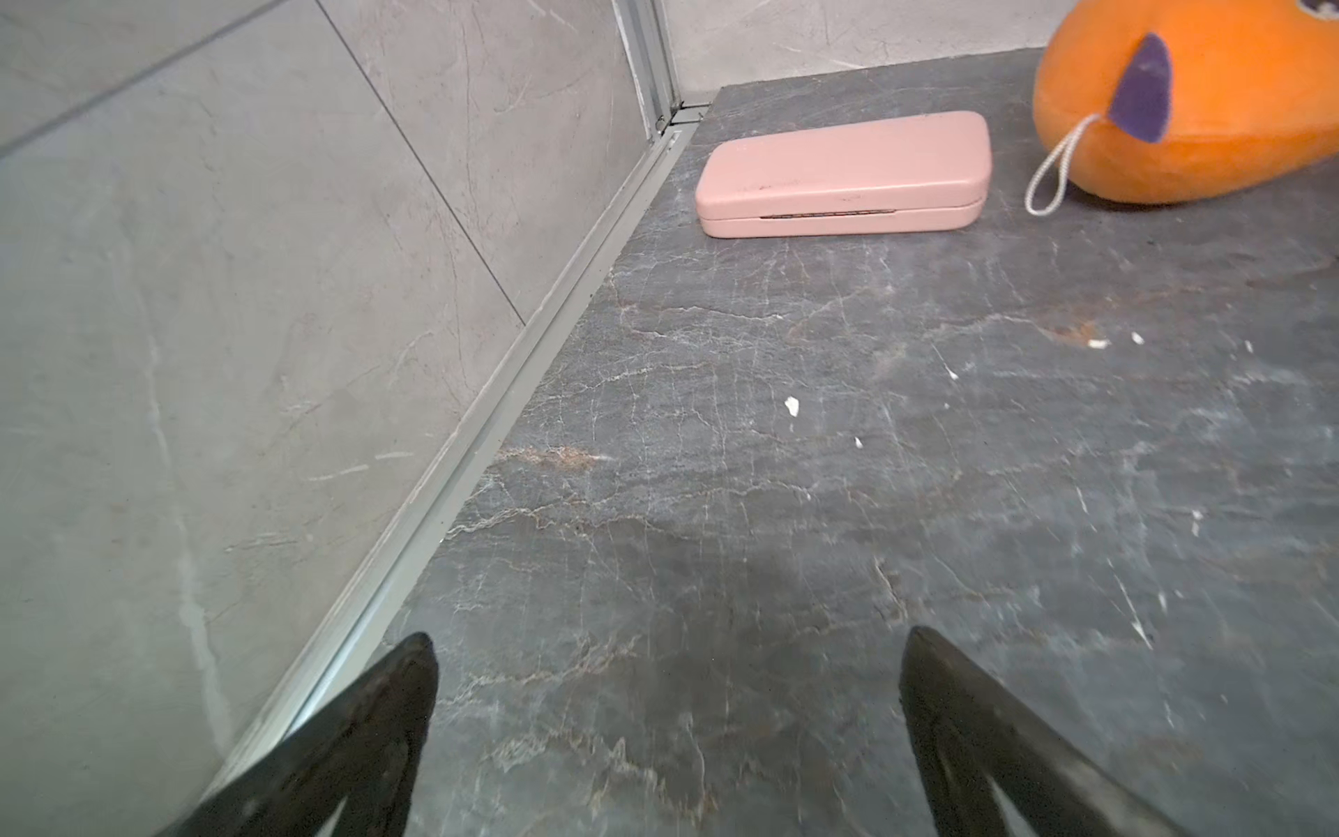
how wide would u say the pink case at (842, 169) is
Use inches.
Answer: 2.7 in
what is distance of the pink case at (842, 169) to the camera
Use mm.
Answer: 264 mm
